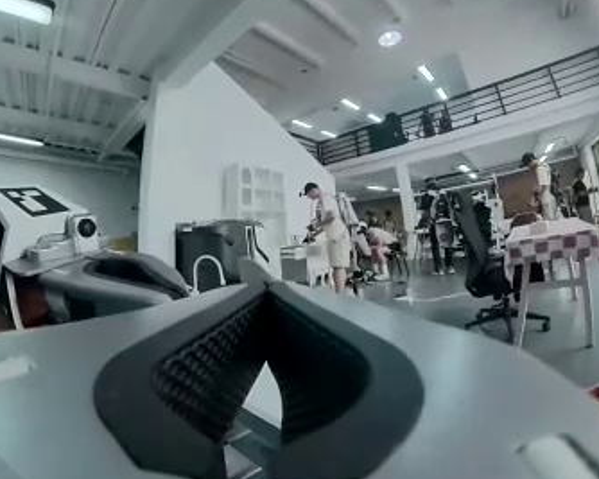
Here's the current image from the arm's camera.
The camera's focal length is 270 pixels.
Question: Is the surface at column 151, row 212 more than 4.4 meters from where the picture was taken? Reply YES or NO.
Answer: NO.

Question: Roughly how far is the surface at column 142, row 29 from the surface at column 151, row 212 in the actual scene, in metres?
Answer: Roughly 1.5 meters.

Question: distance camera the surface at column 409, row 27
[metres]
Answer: Roughly 5.2 meters.

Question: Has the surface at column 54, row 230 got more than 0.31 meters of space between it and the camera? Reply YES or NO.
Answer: NO.

